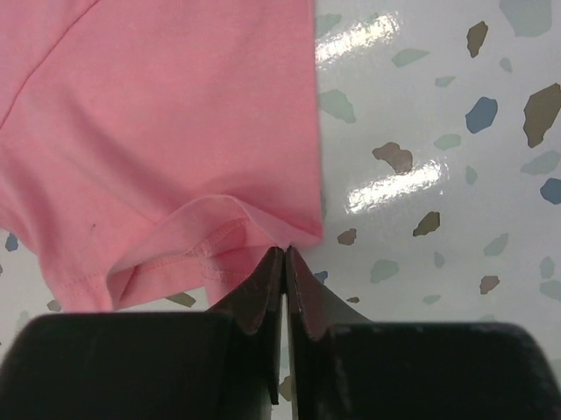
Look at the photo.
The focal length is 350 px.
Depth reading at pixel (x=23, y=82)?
160 mm
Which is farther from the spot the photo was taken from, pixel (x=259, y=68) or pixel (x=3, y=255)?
pixel (x=3, y=255)
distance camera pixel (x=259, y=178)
163 mm
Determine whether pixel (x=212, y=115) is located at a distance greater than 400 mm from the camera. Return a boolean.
false
